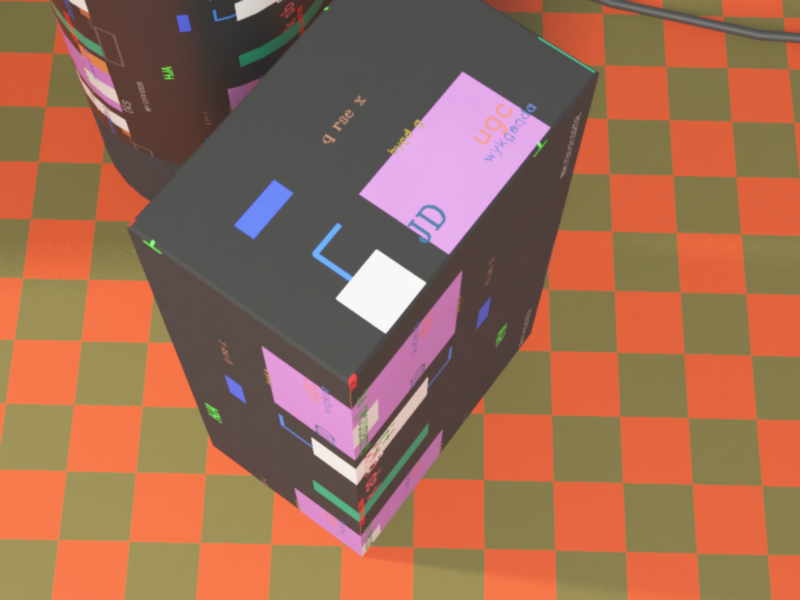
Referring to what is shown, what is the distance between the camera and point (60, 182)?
49.1 centimetres

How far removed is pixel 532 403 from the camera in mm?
461

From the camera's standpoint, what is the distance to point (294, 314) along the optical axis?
29.4 centimetres

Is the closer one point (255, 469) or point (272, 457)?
point (272, 457)

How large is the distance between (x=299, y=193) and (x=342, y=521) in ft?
0.461

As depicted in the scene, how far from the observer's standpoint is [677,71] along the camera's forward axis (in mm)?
510

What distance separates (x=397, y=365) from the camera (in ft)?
1.042

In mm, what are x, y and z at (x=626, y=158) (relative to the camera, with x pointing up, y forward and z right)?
(50, 496, 81)

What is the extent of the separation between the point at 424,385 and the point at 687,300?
149 mm

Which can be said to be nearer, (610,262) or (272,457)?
(272,457)

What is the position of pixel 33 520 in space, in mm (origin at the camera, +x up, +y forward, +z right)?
(-70, 444, -117)

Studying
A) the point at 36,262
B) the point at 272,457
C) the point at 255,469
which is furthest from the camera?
the point at 36,262

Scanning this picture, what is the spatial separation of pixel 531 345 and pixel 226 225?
0.617 ft

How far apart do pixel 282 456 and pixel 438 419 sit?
1.90 inches

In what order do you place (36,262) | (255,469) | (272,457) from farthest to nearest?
(36,262) → (255,469) → (272,457)

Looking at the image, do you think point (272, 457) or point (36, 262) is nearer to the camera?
point (272, 457)

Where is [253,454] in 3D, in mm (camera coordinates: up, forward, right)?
(-46, 420, -44)

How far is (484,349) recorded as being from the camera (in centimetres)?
40.7

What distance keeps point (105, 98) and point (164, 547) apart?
0.142 meters

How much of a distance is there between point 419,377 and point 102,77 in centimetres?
14.3

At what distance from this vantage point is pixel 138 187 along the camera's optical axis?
1.584 feet

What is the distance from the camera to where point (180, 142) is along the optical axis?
0.435 metres

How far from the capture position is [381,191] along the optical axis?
306 mm
